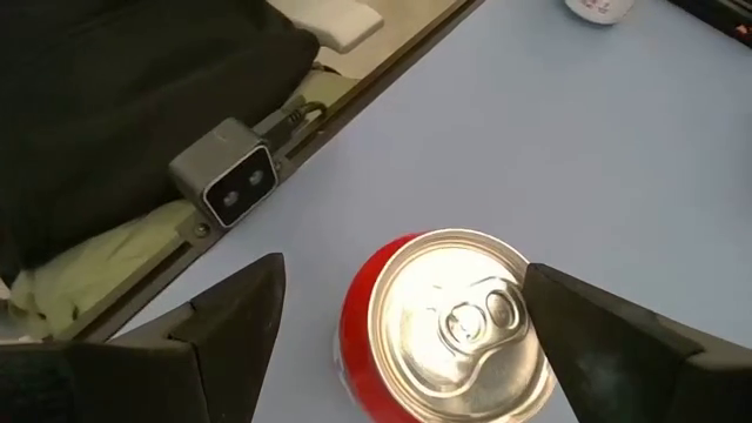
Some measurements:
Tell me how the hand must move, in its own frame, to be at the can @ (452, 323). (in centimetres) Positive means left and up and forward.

(-0.9, -0.9, -0.9)

